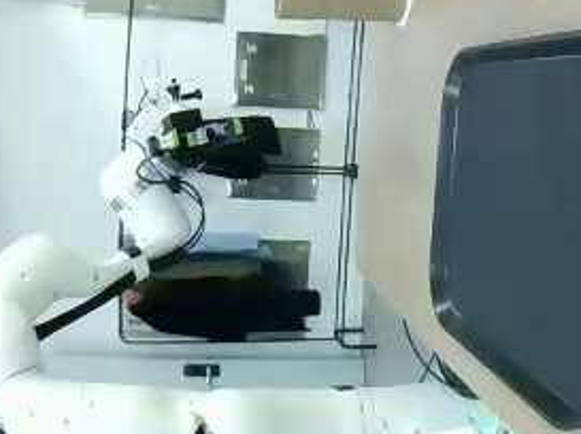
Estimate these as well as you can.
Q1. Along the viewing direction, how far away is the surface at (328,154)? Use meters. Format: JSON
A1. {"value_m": 4.289}

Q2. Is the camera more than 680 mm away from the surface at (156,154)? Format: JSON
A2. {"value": true}

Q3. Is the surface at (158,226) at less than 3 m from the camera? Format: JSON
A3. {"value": true}

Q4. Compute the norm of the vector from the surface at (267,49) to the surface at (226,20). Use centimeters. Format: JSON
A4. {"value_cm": 28.2}

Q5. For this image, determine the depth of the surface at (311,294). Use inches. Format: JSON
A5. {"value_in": 161.8}

